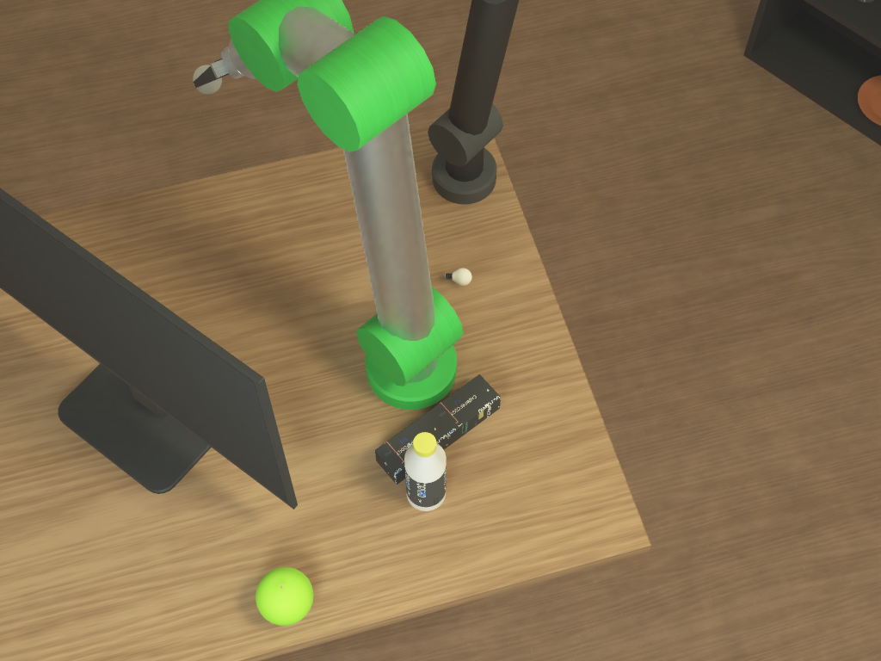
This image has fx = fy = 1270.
Q1. Give me the range from the camera to the bulb at (459,276). Give it in m. Number only.
A1. 1.93

Q2. how far between the bulb at (459,276) and the bottle at (425,472)
Give it in m. Number only.
A2. 0.38

Q3. quick q: the box at (441,423) under 2.6 m from the cam?
A3. yes

Q4. How far does the camera sit from the monitor at (143,361) (m)? Number only.
A4. 1.61

Q5. From the camera, how far is the point at (803,467) (m)? Number only.
A5. 2.60

Q6. In terms of distance from the camera, does the point at (445,186) exceed the bottle at (425,472)?
A6. yes

Q7. what's the real distance the monitor at (143,361) to the box at (441,423)
Give it in m. Number only.
A7. 0.43

